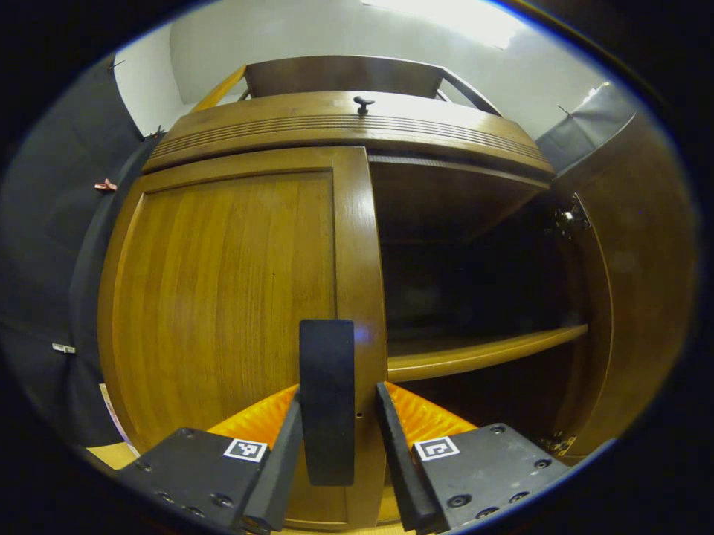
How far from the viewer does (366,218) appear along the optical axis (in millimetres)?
177

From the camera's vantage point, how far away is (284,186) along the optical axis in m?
0.183

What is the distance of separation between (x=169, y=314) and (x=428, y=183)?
30.9cm

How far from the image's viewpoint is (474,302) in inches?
19.29

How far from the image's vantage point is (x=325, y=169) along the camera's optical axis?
0.624 feet

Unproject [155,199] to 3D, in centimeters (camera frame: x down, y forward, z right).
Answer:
(-8.2, 17.0, -20.5)

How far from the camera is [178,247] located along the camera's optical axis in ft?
0.526

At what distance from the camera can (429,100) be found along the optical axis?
25.8cm

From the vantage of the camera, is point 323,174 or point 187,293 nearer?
point 187,293

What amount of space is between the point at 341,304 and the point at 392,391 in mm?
73

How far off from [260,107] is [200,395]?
36.7cm

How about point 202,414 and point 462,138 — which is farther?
point 462,138

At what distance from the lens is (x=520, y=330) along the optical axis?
0.318m

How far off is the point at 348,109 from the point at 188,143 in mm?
202

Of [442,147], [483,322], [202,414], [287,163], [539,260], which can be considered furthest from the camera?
[483,322]

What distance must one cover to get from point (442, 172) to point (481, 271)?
319 millimetres

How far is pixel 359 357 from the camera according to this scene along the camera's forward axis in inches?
5.70

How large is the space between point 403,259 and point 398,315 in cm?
14.8

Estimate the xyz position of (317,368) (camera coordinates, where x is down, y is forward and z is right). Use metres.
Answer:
(0.060, 0.113, -0.020)

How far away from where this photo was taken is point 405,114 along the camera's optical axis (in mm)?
233

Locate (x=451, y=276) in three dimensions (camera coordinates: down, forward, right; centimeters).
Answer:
(2.5, 54.5, 22.8)

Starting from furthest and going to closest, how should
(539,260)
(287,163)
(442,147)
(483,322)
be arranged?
(483,322) → (539,260) → (442,147) → (287,163)

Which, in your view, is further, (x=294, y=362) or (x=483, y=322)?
(x=483, y=322)
